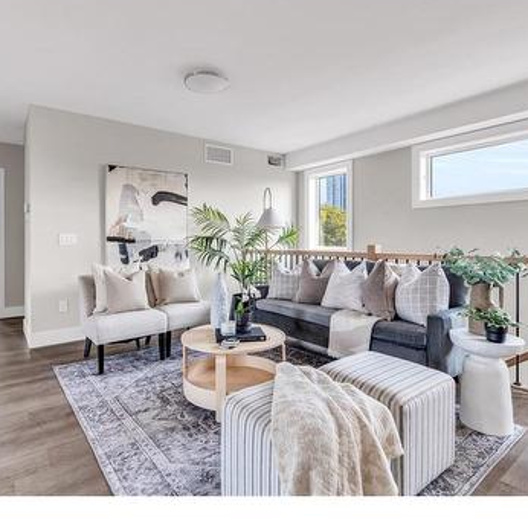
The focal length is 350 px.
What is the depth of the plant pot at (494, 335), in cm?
197.8
